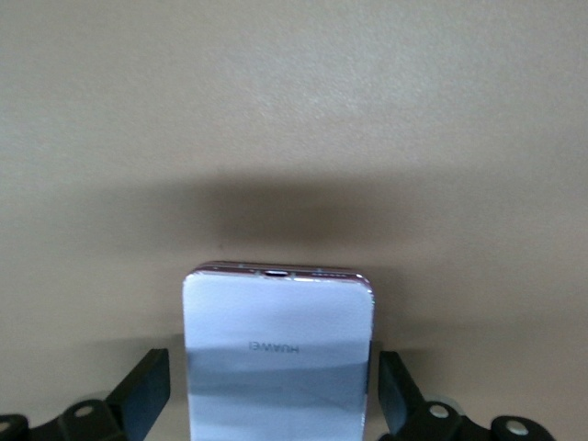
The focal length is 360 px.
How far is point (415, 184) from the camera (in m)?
0.14
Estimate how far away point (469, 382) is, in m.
0.15
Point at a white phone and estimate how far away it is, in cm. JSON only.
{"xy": [278, 334], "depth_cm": 13.7}
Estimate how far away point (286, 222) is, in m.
0.14
